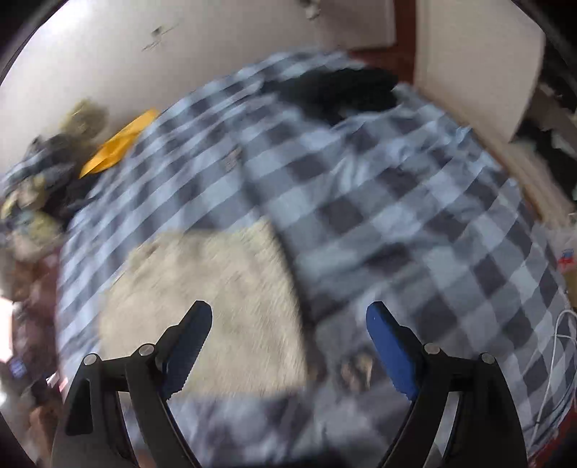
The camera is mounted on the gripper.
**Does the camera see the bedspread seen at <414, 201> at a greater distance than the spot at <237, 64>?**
No

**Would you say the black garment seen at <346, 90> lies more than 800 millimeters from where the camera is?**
No

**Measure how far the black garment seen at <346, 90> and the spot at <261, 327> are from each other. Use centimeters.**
About 67.1 centimeters

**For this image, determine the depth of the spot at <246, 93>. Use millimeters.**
About 715 millimeters

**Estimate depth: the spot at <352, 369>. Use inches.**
About 13.0 inches

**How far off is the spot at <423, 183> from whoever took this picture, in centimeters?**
About 41.8 centimeters

